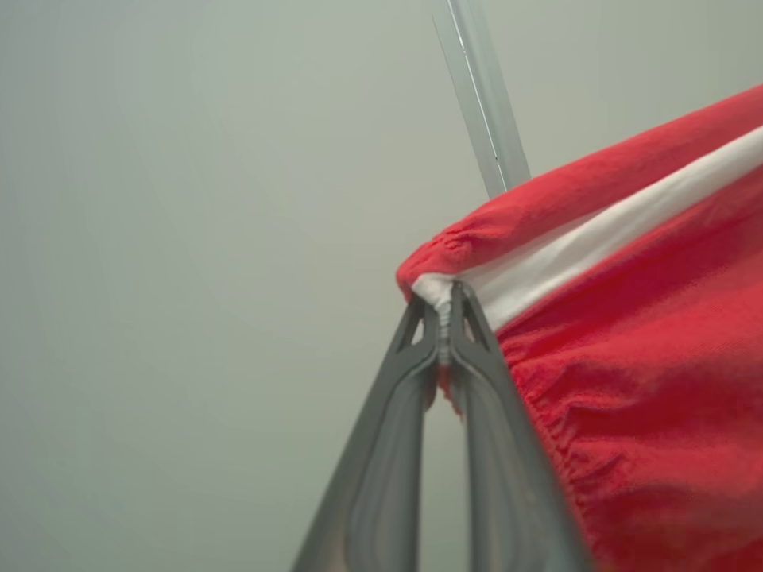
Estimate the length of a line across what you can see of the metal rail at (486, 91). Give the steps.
Physical span ≈ 7.0 cm
Edge pixels: (458, 100), (505, 86)
Span in the image = √((505 − 458)² + (100 − 86)²) = 49 px
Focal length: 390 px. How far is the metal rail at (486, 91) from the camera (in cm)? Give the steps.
Depth = focal length × physical span / span in the image = 390 × 7.0 / 49 = 55.7 cm
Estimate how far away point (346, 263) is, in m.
0.49
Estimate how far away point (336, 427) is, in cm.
49.7
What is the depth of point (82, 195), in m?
0.40
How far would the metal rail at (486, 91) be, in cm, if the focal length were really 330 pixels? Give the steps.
Depth = focal length × physical span / span in the image = 330 × 7.0 / 49 = 47.1 cm
